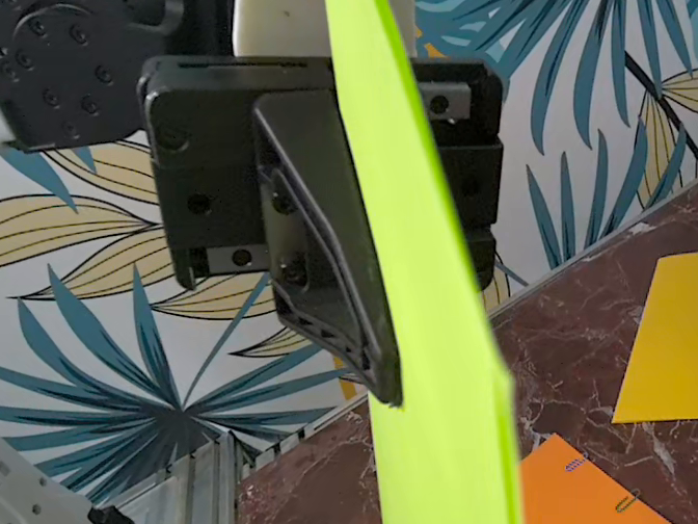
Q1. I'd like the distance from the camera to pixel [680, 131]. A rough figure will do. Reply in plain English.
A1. 32 in or so.

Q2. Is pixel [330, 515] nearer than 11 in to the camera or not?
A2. No.

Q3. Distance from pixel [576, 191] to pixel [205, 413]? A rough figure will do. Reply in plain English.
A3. Estimated: 19 in.

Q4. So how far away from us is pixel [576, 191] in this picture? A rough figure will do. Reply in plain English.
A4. 32 in or so.

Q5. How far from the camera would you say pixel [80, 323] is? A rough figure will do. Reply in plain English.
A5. The depth is 31 in.

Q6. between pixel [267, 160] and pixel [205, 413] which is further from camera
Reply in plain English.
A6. Pixel [205, 413] lies farther out.

